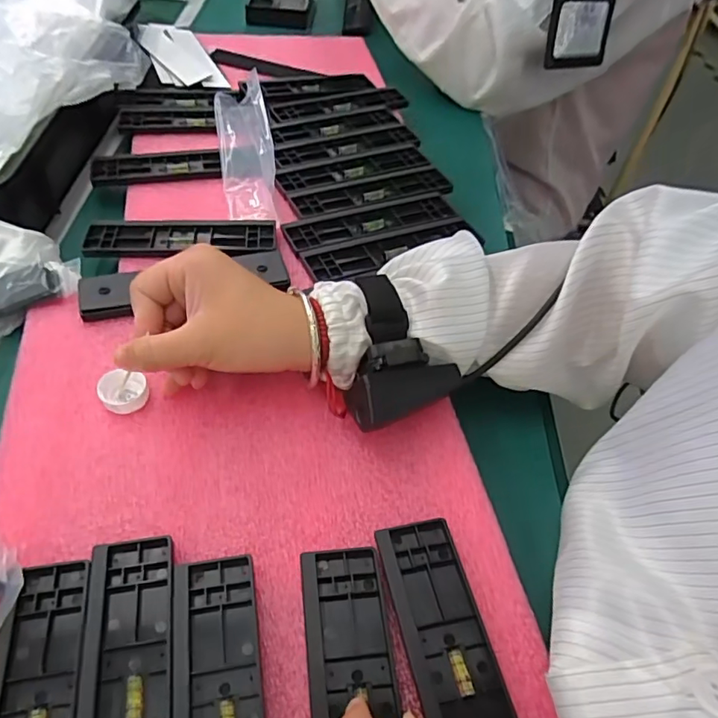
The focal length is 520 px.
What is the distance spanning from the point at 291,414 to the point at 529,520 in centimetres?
16.6

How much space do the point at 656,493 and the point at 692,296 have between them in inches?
4.14

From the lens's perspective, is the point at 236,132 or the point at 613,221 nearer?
the point at 613,221

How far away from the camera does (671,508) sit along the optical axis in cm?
24.9

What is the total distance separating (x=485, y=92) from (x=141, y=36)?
0.437 m

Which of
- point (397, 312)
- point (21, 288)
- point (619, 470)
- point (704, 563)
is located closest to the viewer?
point (704, 563)

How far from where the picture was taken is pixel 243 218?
48.4 cm

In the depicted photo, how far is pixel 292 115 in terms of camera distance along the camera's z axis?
623 millimetres

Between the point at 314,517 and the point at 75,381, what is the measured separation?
0.193 metres

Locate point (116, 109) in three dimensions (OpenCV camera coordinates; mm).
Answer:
(-265, -263, 596)

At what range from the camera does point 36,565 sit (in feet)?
0.862

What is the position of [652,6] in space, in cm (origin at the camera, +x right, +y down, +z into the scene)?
(36.3, -42.9, 73.9)

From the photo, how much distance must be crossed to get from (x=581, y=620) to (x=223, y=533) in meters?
0.190

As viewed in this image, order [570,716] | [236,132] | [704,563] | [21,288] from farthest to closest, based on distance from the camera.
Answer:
[236,132]
[21,288]
[704,563]
[570,716]

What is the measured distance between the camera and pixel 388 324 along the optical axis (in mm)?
334

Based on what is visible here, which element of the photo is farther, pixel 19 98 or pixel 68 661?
pixel 19 98

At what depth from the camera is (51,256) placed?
41.4cm

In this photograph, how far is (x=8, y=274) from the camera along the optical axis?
0.401 meters

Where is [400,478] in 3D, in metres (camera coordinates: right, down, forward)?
(0.026, 0.078, 0.323)

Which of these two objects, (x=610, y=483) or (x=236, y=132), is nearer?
(x=610, y=483)

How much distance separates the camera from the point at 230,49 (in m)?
0.737

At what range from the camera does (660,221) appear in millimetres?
329

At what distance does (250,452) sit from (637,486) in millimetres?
221
